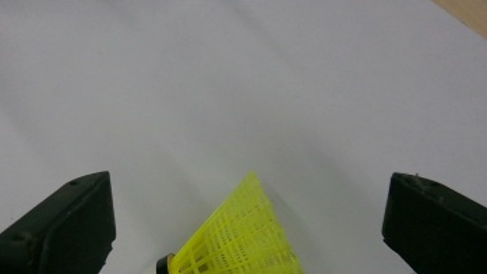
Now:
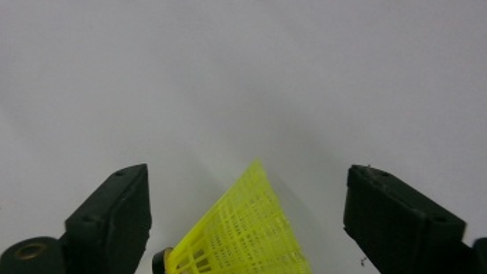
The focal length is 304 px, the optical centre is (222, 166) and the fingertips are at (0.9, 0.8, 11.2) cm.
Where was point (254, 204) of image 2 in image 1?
[250, 211]
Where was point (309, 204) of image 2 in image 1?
[303, 216]
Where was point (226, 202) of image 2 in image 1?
[225, 209]
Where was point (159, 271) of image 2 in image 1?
out of view
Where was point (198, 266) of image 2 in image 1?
[200, 269]
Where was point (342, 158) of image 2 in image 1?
[339, 173]
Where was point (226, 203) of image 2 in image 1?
[225, 210]
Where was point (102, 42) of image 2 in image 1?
[107, 66]
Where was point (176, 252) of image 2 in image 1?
[179, 256]
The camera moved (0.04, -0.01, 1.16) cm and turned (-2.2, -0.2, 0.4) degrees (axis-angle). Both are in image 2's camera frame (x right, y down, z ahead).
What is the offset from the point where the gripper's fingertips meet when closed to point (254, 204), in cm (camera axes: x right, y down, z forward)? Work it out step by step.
In image 1: (250, 211)
Lens distortion: small
Corrected for the turn = (250, 211) rotated by (2.2, 0.2, -0.4) degrees = (251, 199)
Parallax in y = 199 - 204 = -5 px, too small to triangulate
Depth ≈ 11.0 cm
Right of the camera = (x - centre x) × depth / focal length = (254 - 222) × 11.0 / 304 = 1.2 cm
Down from the camera = (y - centre y) × depth / focal length = (204 - 166) × 11.0 / 304 = 1.4 cm
From the fingertips = (right, down, depth) - fingertips = (1.2, 1.4, 11.0) - (0.9, 0.8, 11.2) = (0.3, 0.6, -0.2) cm
Between the fingers? yes
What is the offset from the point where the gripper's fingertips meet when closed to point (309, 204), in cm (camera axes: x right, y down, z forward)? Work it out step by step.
In image 1: (303, 216)
Lens distortion: small
Corrected for the turn = (303, 216) rotated by (2.2, 0.2, -0.4) degrees = (304, 204)
Parallax in x = 304 - 309 = -5 px, too small to triangulate
Depth ≈ 16.9 cm
Right of the camera = (x - centre x) × depth / focal length = (309 - 222) × 16.9 / 304 = 4.8 cm
Down from the camera = (y - centre y) × depth / focal length = (204 - 166) × 16.9 / 304 = 2.1 cm
From the fingertips = (right, down, depth) - fingertips = (4.8, 2.1, 16.9) - (0.9, 0.8, 11.2) = (3.9, 1.3, 5.7) cm
Between the fingers? no
